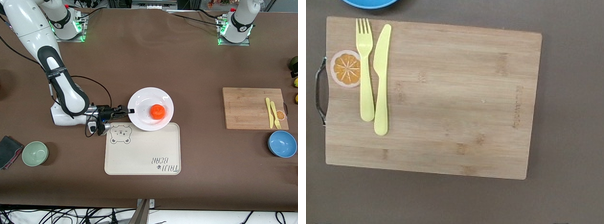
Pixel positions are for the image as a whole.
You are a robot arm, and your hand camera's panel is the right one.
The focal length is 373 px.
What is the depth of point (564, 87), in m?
0.594
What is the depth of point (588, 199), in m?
0.627
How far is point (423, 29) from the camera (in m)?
0.566
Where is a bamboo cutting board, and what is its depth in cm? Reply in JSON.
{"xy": [445, 98], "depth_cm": 58.4}
